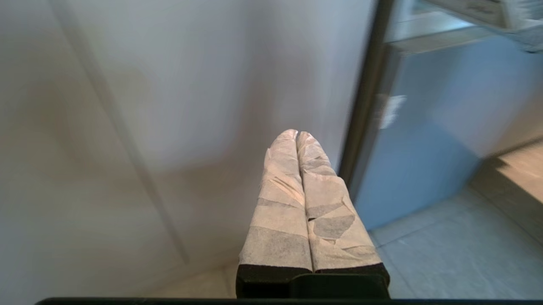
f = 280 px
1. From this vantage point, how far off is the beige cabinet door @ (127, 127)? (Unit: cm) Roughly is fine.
51 cm
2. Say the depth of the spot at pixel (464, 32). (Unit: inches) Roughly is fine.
25 in
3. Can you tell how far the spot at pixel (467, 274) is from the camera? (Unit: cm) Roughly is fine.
100 cm
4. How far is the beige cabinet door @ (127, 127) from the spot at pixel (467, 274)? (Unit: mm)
1200 mm
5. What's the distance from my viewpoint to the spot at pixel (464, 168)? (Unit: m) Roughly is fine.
1.06 m
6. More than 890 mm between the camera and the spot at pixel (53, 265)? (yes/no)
No
